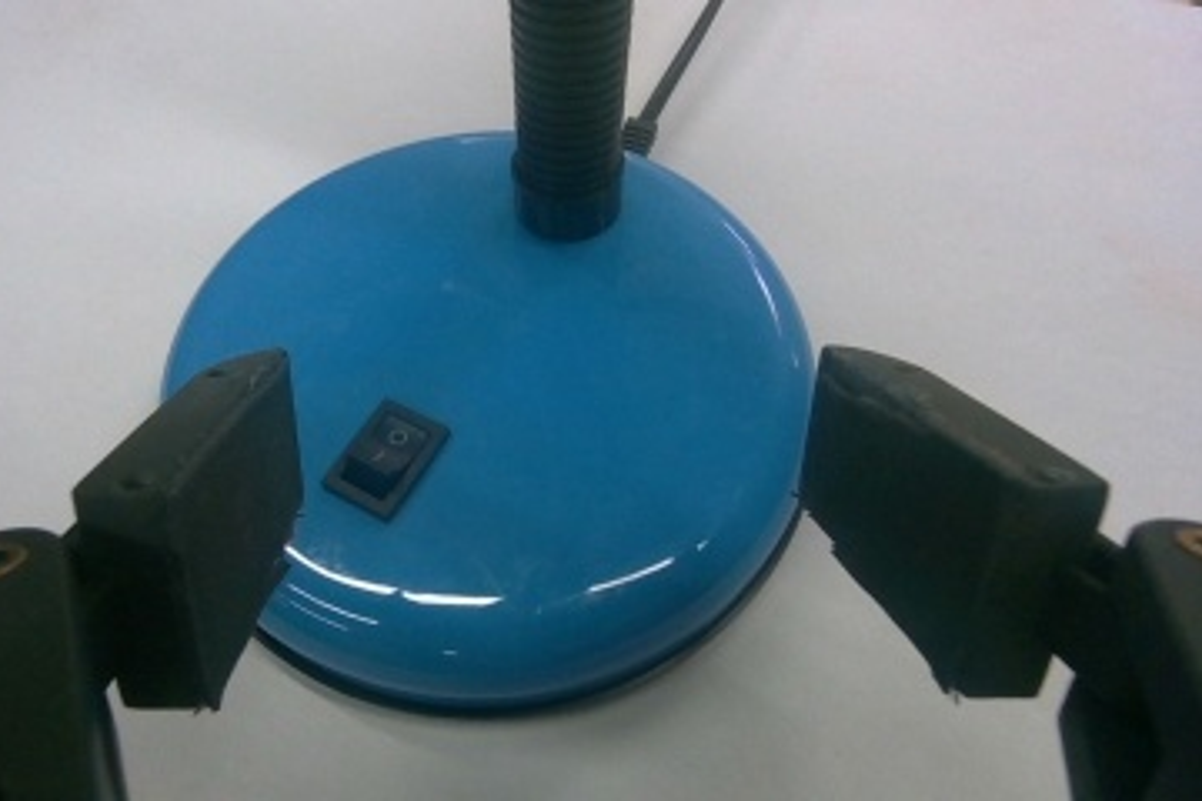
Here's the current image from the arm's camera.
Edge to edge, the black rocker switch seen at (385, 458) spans 1.5 cm.
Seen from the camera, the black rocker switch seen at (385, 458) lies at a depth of 13.4 cm.
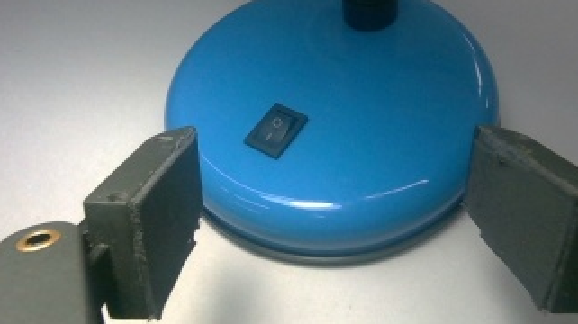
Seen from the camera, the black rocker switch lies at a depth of 14.5 cm.
